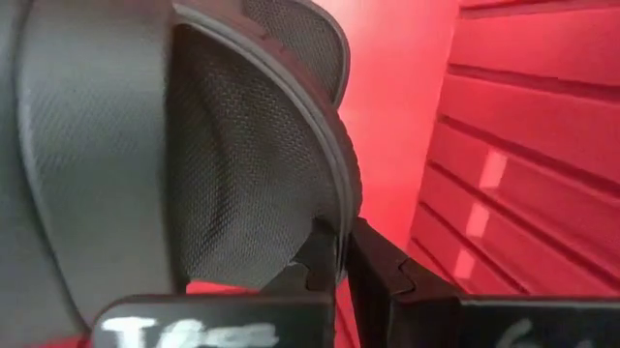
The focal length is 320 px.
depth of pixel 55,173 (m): 0.080
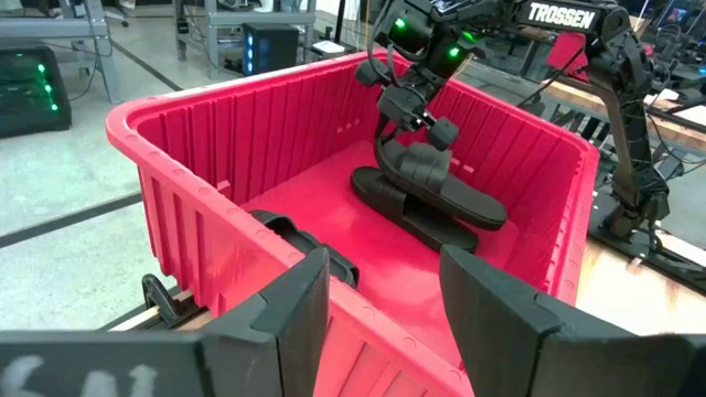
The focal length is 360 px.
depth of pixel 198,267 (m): 0.378
